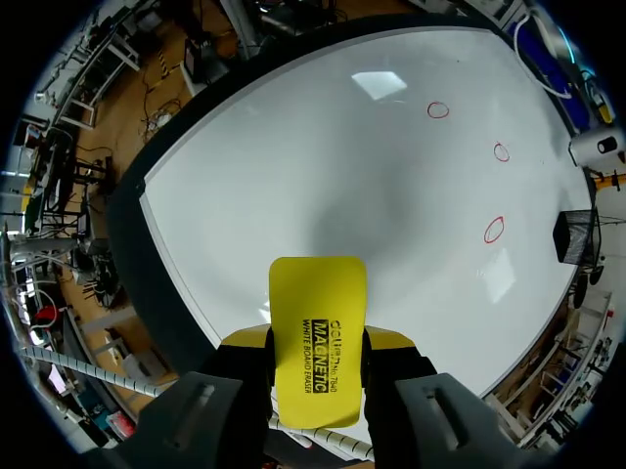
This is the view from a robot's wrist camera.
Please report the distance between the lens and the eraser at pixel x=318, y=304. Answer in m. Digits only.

0.091

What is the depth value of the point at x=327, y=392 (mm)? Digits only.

84

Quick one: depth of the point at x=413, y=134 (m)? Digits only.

0.185

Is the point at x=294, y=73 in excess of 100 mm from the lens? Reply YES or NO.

YES

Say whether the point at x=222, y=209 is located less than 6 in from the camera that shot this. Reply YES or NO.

NO

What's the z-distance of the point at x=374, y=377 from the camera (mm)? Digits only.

60

